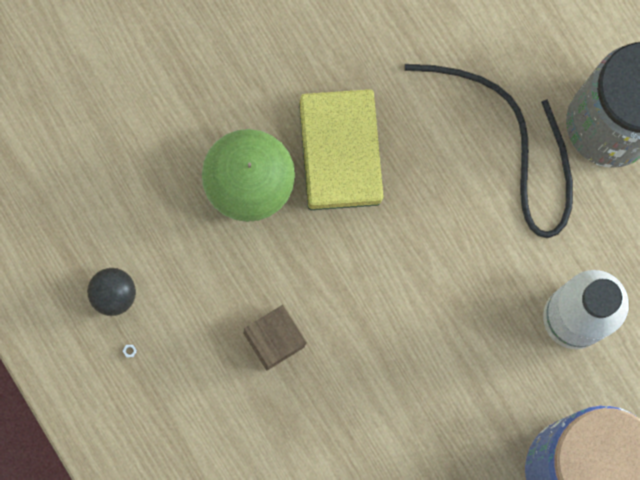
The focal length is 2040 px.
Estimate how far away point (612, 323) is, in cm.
161.6
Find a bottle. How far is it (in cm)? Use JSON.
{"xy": [585, 309], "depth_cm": 160.1}
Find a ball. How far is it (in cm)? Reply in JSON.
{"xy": [111, 291], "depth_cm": 164.9}
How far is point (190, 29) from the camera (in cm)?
173.1
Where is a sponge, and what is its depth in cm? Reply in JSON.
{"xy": [340, 149], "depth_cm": 169.4}
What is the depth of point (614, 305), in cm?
159.2
